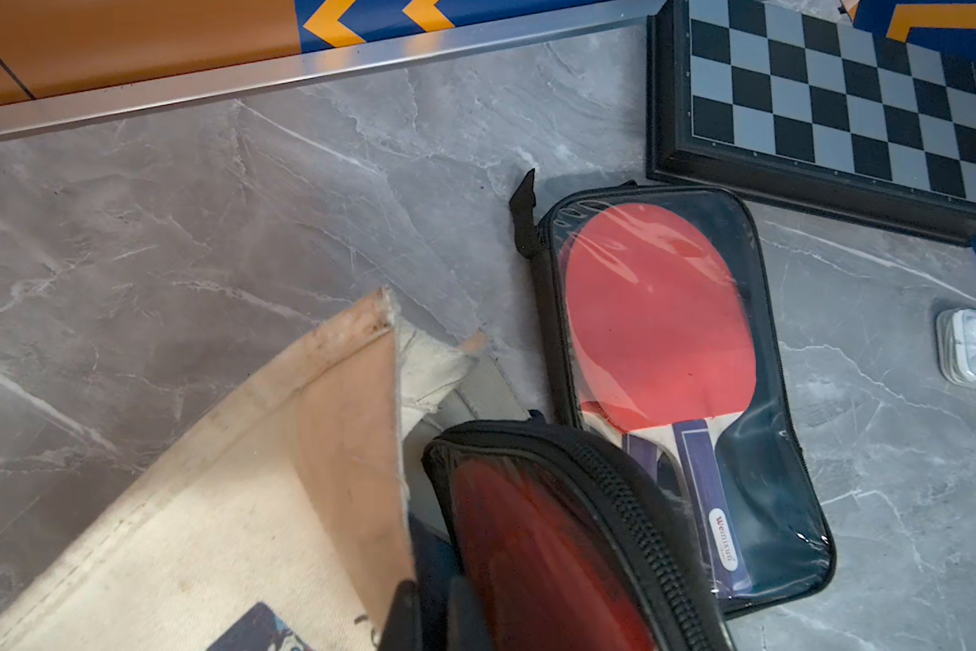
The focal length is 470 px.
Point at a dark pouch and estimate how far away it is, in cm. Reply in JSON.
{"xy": [645, 258], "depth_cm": 34.5}
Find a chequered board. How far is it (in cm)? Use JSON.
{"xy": [809, 91], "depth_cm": 39.6}
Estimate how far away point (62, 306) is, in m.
0.305
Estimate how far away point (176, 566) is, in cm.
15.7
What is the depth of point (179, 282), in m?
0.319
